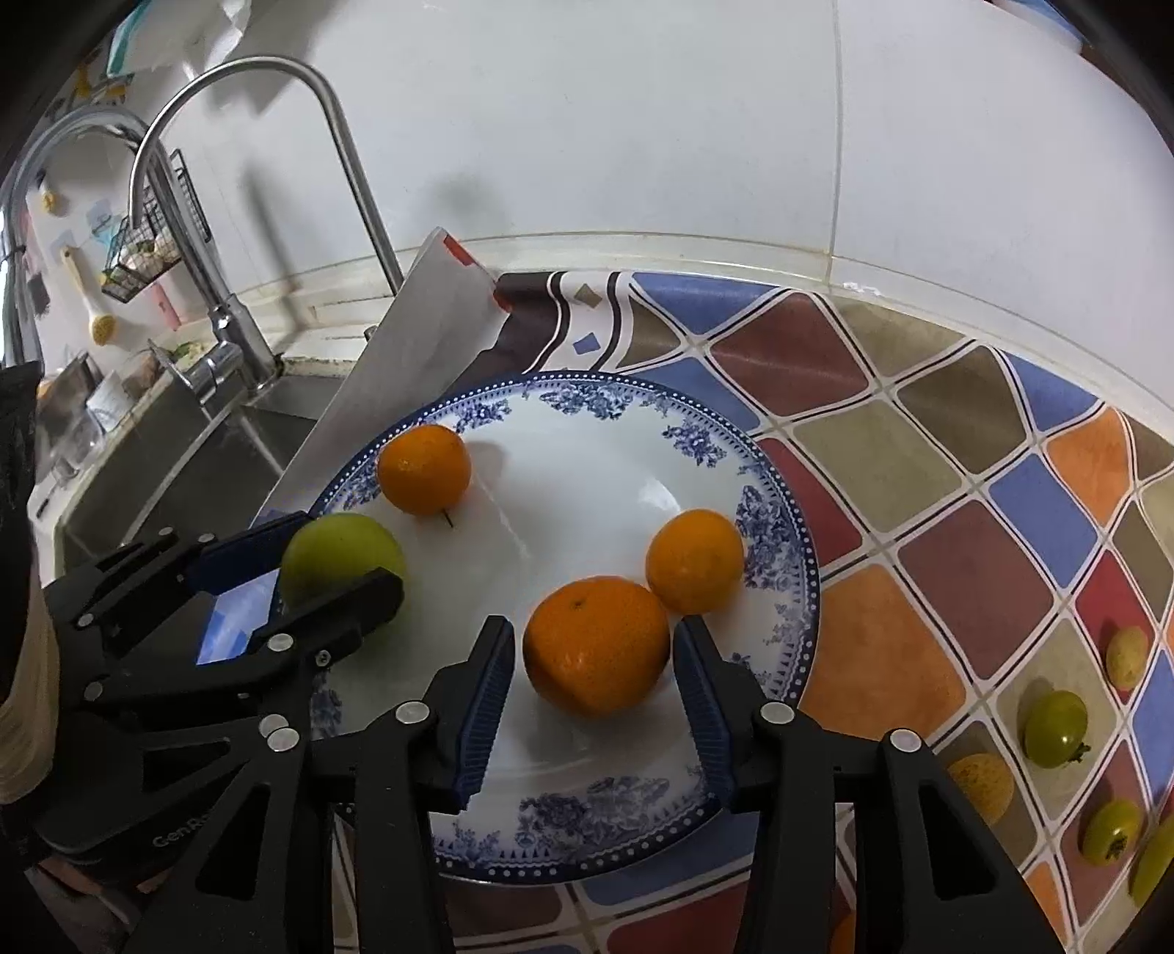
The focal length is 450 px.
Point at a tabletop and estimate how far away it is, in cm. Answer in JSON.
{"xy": [954, 544], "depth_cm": 14.6}
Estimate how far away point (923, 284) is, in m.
0.176
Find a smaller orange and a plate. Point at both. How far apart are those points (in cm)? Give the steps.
Smaller orange: pixel (694, 562), depth ≈ 13.2 cm
Plate: pixel (786, 529), depth ≈ 15.2 cm
Difference in the image plane ≈ 4.0 cm
Depth difference = 15.2 - 13.2 = 2.0 cm
Straight-line distance = √(difference in the image plane² + depth difference²) = √(4.0² + 2.0²) = 4.5 cm
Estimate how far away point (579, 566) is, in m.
0.165
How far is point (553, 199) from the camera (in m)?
0.232
